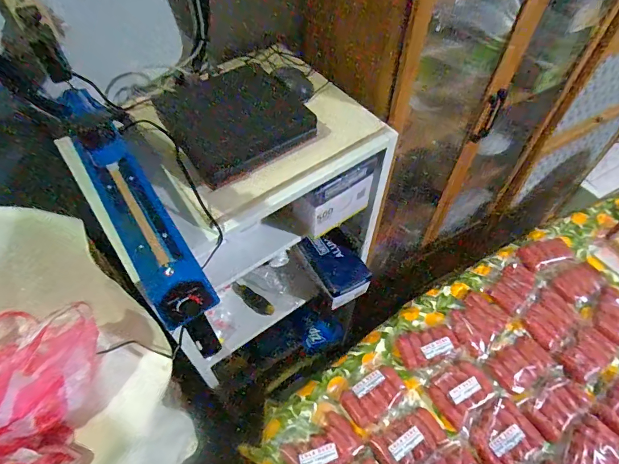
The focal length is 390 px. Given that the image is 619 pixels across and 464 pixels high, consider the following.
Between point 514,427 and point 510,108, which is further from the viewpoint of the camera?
point 510,108

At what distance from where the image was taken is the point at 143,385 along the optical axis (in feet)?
2.565

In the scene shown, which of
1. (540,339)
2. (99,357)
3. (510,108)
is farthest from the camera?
(510,108)

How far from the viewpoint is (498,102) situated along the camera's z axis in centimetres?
82.0

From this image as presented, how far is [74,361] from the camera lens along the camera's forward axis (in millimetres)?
658

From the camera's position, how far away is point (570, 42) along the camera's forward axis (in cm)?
84.4

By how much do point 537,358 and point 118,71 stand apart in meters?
1.024

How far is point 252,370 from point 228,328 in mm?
286

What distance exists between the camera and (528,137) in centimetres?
106.0

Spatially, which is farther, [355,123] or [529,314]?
[529,314]

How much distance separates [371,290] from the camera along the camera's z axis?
1.250 m

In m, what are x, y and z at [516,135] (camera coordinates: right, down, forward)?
(0.550, -0.257, 1.028)

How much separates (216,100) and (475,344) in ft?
2.347

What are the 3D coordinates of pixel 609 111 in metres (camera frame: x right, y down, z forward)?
(0.942, -0.378, 1.214)

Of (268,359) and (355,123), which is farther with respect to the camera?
(268,359)

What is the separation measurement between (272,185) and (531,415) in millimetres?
668

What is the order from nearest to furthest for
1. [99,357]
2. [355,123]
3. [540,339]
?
[355,123], [99,357], [540,339]

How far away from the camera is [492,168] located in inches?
43.82

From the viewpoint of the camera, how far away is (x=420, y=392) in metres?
0.794

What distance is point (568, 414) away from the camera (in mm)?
754

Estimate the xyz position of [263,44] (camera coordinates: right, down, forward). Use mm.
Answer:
(-90, -366, 751)

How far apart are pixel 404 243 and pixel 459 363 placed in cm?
45.9

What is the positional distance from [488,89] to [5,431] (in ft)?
3.466
